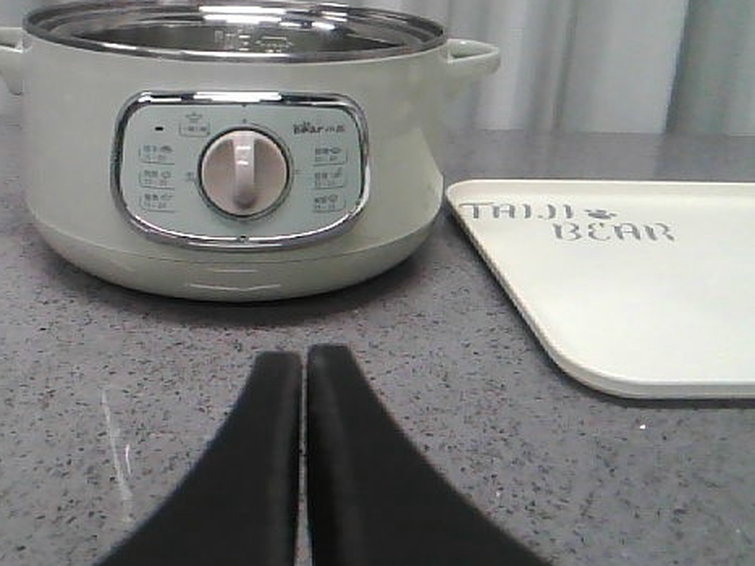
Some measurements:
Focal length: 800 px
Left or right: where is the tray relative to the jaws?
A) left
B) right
B
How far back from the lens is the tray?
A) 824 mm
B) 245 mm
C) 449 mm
C
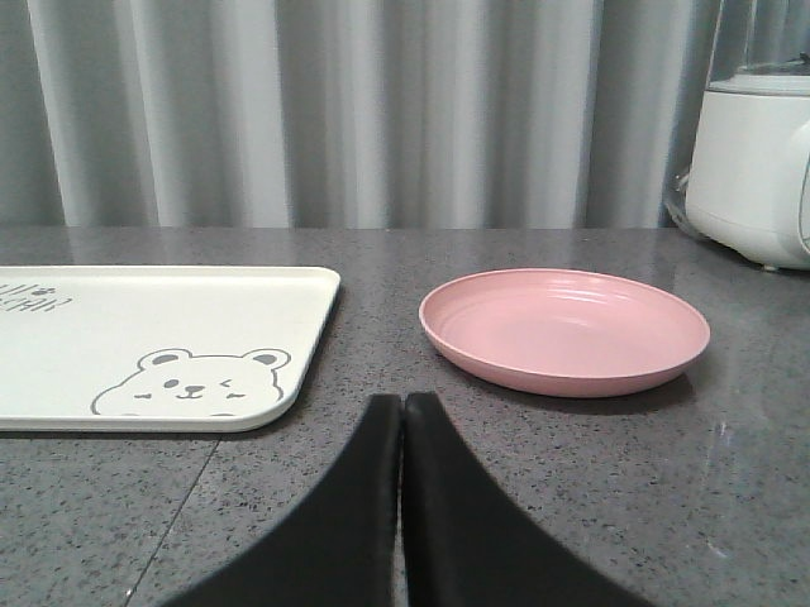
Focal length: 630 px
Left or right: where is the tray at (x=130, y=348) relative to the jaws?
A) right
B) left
B
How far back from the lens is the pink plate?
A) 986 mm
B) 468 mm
B
